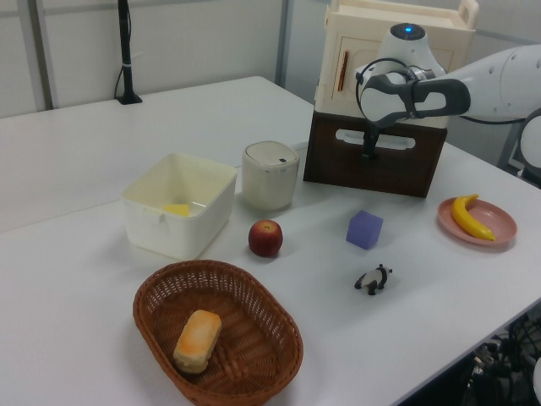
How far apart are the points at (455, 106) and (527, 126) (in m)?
0.169
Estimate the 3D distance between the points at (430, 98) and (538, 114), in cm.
22.2
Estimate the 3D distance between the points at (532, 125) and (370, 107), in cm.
36.2
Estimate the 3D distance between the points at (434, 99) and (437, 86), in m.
0.021
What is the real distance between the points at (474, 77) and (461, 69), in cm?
3.6
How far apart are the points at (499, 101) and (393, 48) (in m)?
0.286
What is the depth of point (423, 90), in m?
0.881
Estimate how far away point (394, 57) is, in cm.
102.4
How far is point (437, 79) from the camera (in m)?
0.865
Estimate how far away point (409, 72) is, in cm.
99.1
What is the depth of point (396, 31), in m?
1.010
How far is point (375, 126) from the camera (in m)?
1.191
